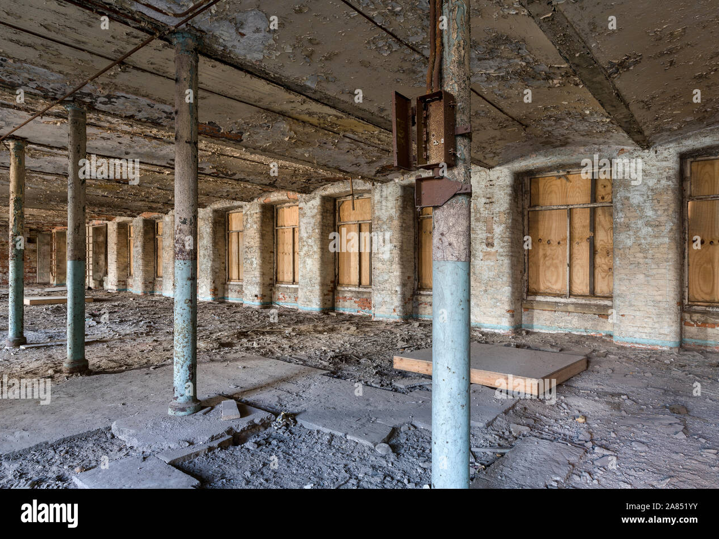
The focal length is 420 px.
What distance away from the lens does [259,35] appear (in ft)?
11.6

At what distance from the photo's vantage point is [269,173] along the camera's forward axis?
8952 millimetres

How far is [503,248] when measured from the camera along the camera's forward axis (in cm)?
731

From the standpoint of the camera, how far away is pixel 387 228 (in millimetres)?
9024

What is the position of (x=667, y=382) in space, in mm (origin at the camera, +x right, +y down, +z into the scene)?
(3277, 1204, 4455)

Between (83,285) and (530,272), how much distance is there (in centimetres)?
683

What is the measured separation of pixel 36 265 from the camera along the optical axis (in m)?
21.4

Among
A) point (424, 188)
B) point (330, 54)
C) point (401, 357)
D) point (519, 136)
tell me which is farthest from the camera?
point (519, 136)

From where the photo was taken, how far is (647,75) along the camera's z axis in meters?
4.03

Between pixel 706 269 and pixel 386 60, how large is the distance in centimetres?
547

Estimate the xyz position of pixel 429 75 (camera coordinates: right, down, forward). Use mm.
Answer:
(336, -934, 2012)

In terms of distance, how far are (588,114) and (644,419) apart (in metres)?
3.61

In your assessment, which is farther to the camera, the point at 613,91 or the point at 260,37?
the point at 613,91

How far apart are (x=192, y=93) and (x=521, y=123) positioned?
4175 mm

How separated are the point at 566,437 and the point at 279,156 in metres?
5.87

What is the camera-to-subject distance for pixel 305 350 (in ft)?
19.8

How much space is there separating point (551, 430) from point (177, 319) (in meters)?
3.11

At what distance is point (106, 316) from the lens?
9.42m

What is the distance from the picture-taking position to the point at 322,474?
2.58 metres

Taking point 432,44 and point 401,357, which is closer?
point 432,44

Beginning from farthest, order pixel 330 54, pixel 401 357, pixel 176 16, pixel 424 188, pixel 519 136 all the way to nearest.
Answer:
pixel 519 136, pixel 401 357, pixel 330 54, pixel 176 16, pixel 424 188

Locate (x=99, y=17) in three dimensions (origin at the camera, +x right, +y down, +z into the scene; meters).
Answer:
(-2.02, -1.96, 3.25)

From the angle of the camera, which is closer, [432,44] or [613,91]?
[432,44]
